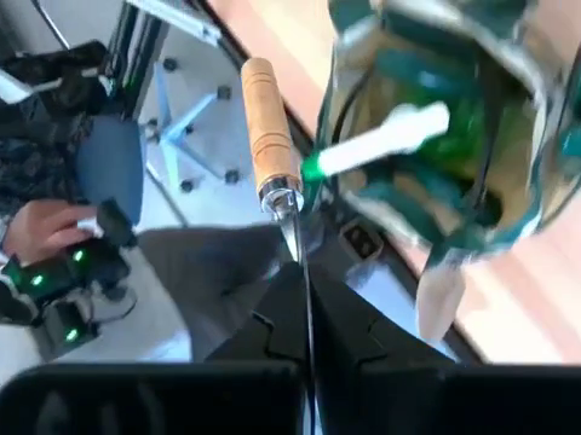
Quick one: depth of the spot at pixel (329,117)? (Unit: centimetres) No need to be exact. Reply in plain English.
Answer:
The camera sees the spot at pixel (329,117) at a depth of 27 cm.
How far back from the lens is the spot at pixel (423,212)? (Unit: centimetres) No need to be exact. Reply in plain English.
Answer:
The estimated depth of the spot at pixel (423,212) from the camera is 28 cm.
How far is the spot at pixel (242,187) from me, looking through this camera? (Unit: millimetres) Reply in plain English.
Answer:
The spot at pixel (242,187) has a depth from the camera of 1844 mm.
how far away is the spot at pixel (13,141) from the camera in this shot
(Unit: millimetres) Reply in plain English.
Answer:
The spot at pixel (13,141) sits 1440 mm from the camera.
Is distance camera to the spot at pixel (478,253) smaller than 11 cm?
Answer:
Nope.
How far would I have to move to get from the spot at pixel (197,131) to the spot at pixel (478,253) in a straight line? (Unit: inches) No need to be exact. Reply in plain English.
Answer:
The straight-line distance between the spot at pixel (197,131) and the spot at pixel (478,253) is 71 in.
